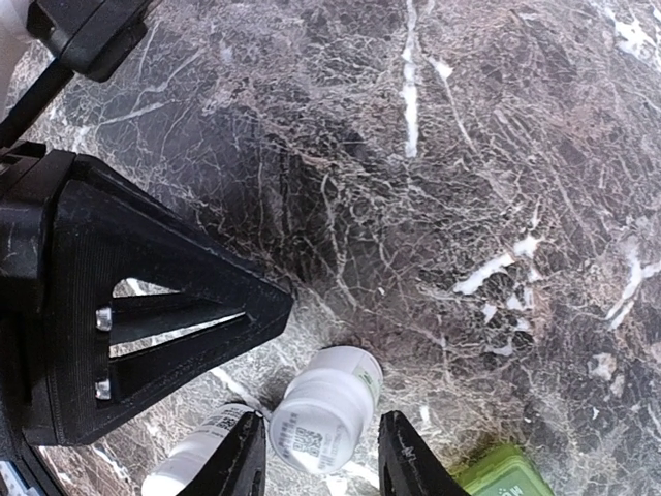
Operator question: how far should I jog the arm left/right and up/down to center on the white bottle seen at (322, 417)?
0.0 centimeters to the right; 1.0 centimeters up
